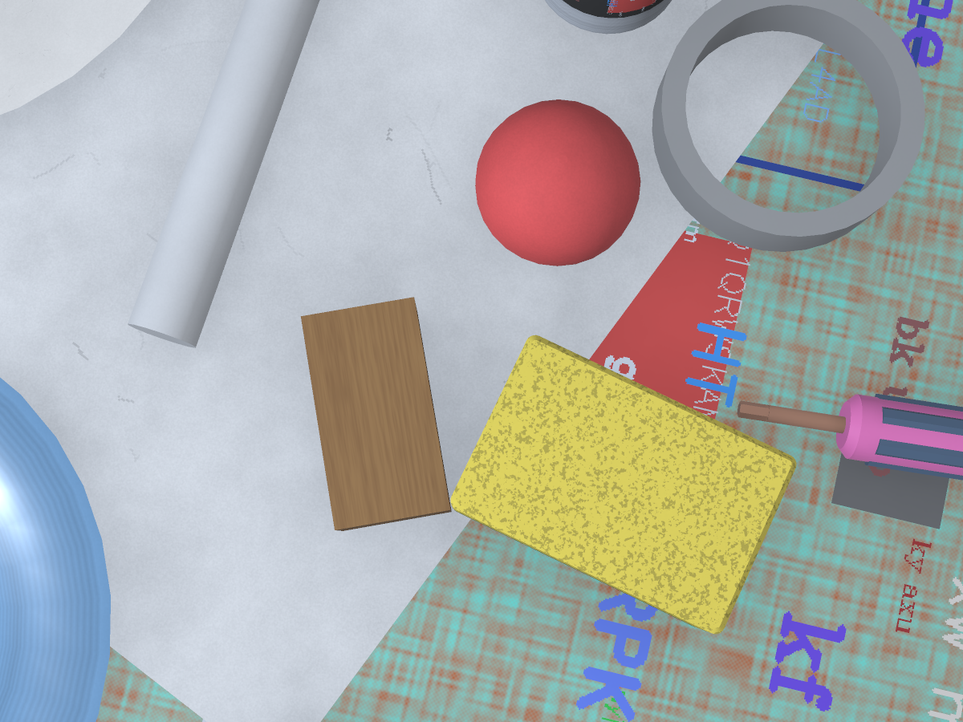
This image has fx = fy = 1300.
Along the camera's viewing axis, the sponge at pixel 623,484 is 427mm out.
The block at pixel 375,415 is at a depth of 437mm.
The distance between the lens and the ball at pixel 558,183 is 421mm.
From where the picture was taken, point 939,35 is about 488mm away.
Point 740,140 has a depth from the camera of 481mm.
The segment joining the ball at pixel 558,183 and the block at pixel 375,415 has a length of 98mm.
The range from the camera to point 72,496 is 445mm.
